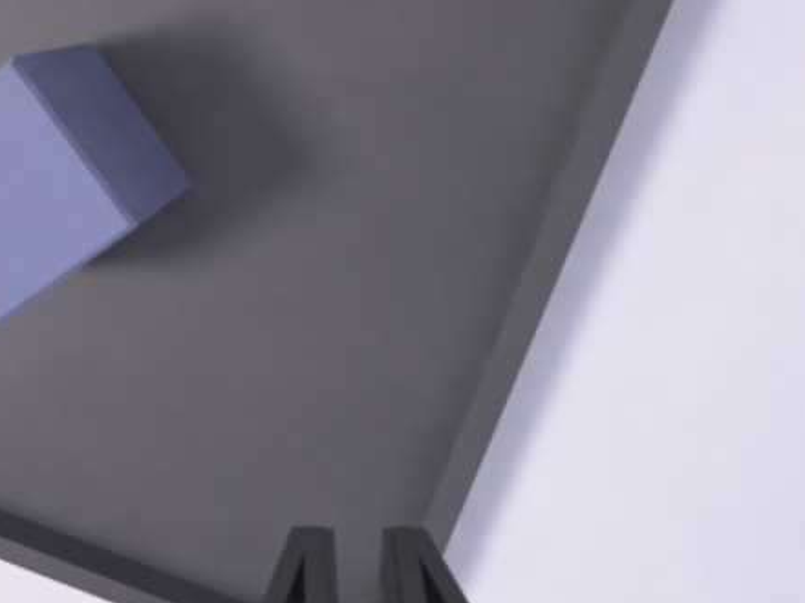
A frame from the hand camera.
Can you tell me the distance from the gripper's fingers to the tray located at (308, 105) in m? Number only.
0.128
how far r the fingers from the cube located at (33, 174)
Answer in m. Number only.
0.114
is it lined up with the surface at (17, 466) within 0.05 meters or not
Write 1 for yes and 0 for no.
0
please estimate depth for the surface at (145, 264)
Answer in m. Number only.
0.252
Could you estimate how far the surface at (17, 466) is from the camera in m? Number only.
0.280
from the fingertips, is the surface at (692, 507) under 0.07 meters away
Write 1 for yes and 0 for no.
0
